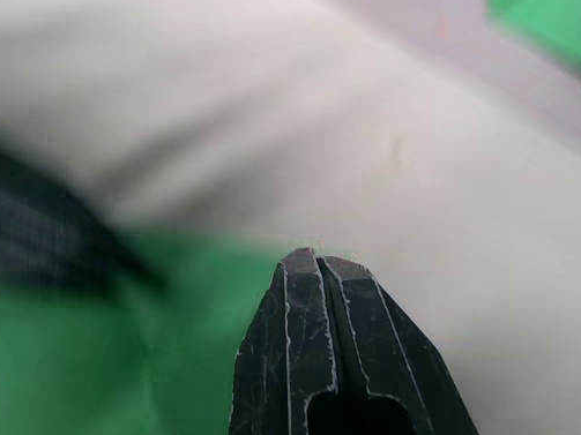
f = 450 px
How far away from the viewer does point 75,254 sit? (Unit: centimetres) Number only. 11.3
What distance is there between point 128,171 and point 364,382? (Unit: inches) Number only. 4.8
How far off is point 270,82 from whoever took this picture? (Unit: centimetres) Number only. 19.4
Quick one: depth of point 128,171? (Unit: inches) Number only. 6.2
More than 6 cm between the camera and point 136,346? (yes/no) yes
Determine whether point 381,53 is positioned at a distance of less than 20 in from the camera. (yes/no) yes
